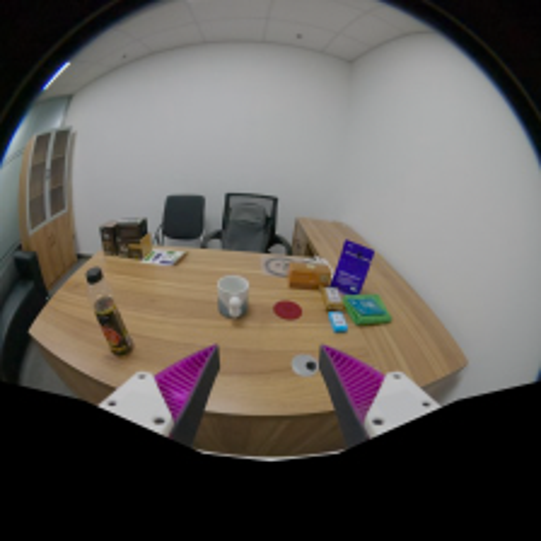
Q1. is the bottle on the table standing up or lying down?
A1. the bottle is standing upright.

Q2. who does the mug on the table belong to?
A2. i can't tell from the photo who owns the mug.

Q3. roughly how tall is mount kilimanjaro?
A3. about 5,895 metres

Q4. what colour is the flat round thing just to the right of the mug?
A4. dark red

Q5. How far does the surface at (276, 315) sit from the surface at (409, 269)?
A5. ~0.833 m.

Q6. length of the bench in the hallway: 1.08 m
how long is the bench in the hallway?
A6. 1.08 m

